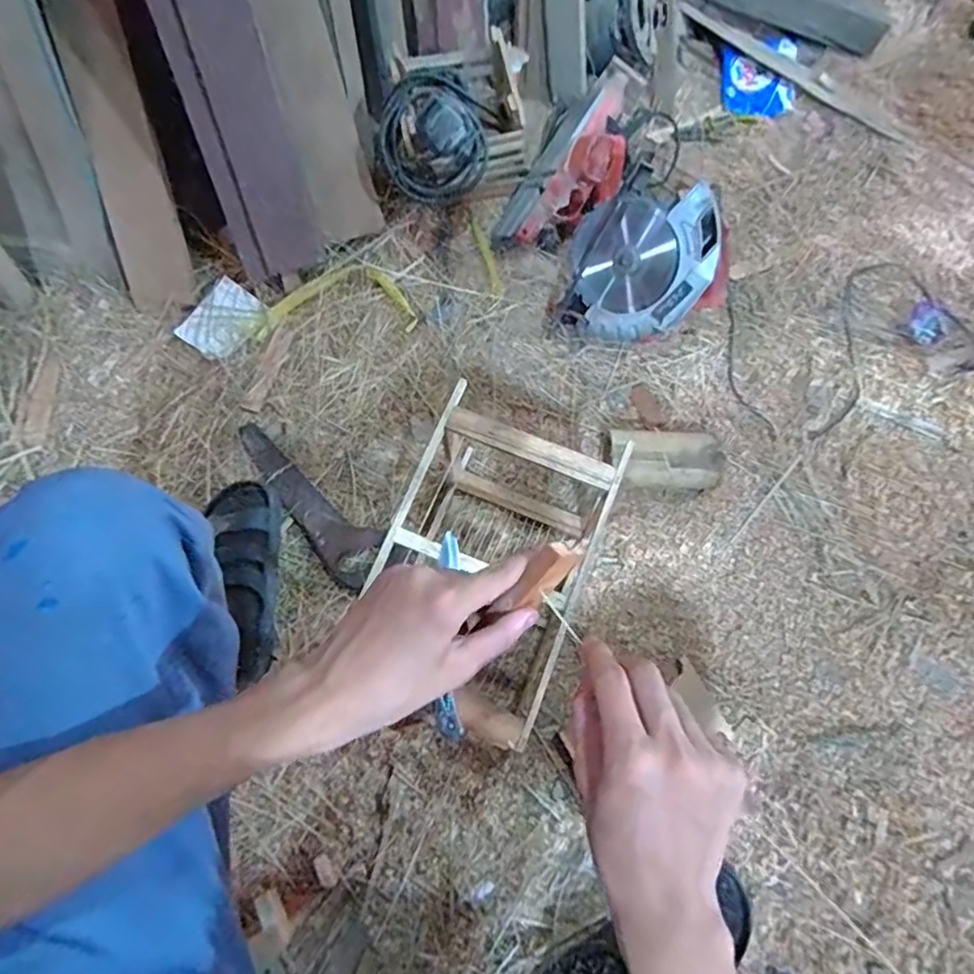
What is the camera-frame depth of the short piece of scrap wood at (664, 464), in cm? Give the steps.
Opposite edges: (606, 458), (723, 463)
True span across the line of sight ≈ 17.4 cm
Span in the image = sqrt((723 - 606)^2 + (463 - 458)^2) = 117 px
Focal length ≈ 610 px
Depth = focal length * true span / span in the image = 610 * 17.4 / 117 = 90.7 cm
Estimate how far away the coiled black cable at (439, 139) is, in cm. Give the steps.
Opposite edges: (431, 71), (431, 207)
True span across the line of sight ≈ 22.0 cm
Span in the image = 207 - 71 = 136 px
Depth = focal length * true span / span in the image = 610 * 22.0 / 136 = 98.7 cm
